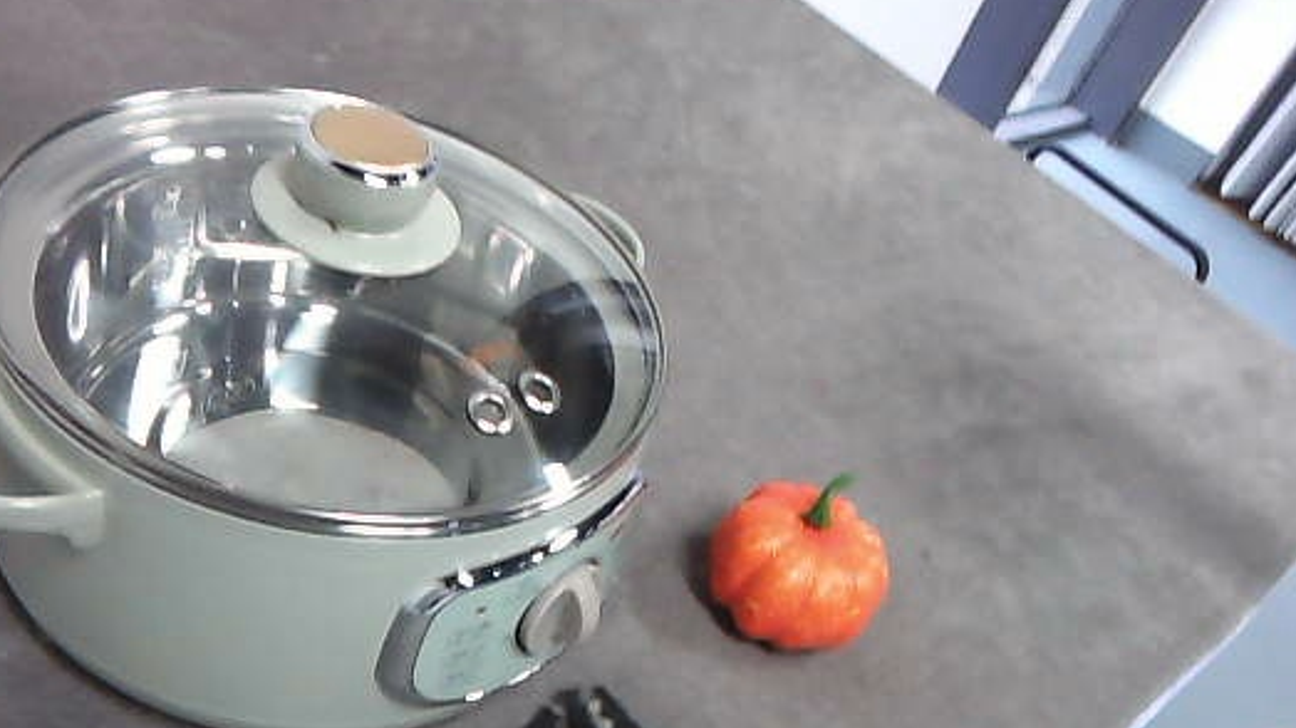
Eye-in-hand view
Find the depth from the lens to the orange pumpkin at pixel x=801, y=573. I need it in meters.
Approximately 0.500 m
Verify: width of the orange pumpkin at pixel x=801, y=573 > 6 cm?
Yes
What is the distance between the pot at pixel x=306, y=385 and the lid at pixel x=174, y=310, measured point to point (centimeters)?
Approximately 8.1 cm
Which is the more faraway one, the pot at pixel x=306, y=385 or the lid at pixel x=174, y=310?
The pot
